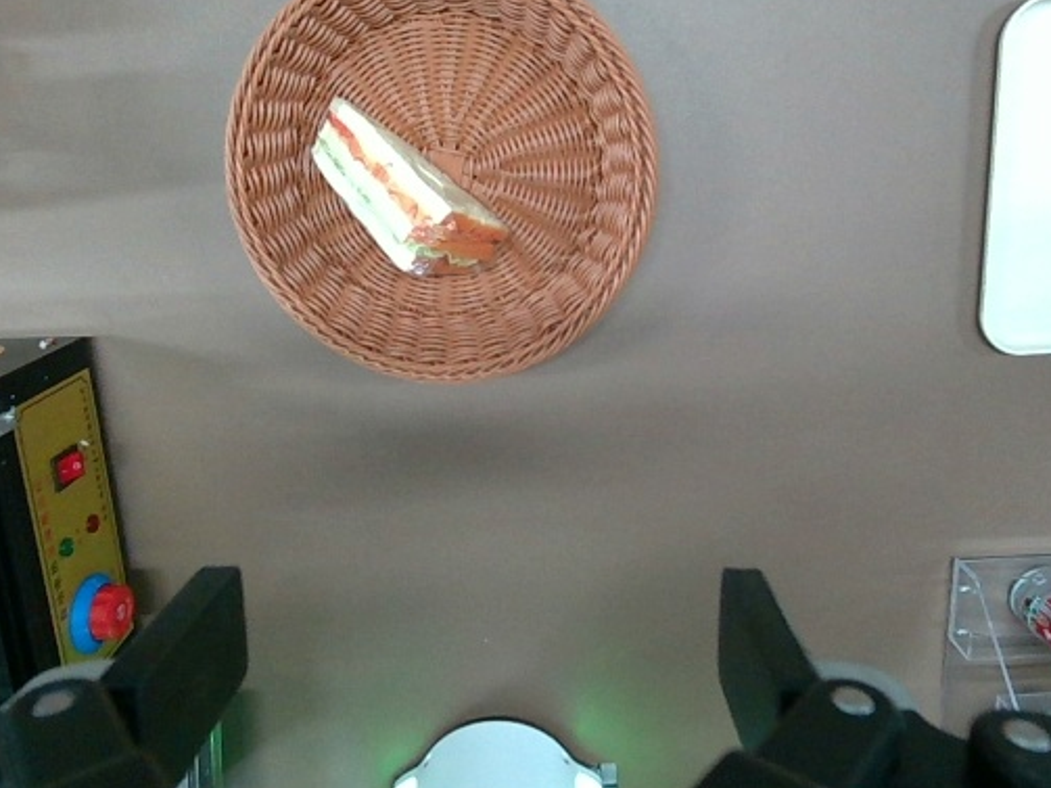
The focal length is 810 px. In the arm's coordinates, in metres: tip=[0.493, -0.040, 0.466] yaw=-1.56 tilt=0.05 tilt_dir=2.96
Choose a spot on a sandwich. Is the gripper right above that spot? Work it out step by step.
Sandwich: at (408, 193)
Going straight down, the gripper lands at: (534, 264)
Gap right in the image ≈ -0.073 m
Gap up in the image ≈ 0.058 m
Image right, in the arm's axes = (cos(yaw), sin(yaw)) = (cos(-1.56), sin(-1.56)) = (0.011, -1.000)
Image up, in the arm's axes = (-sin(yaw), cos(yaw)) = (1.000, 0.011)
Move = gap right × image right + gap up × image up = -0.073 × (0.011, -1.000) + 0.058 × (1.000, 0.011) = (0.057, 0.074) m
New position = tip + move = (0.493, -0.040) + (0.057, 0.074) = (0.550, 0.034) m
Distance to move = √(0.057² + 0.074²) = 0.093 m
Lined up (within 0.02 m)? 0.093 ≥ 0.02, so no
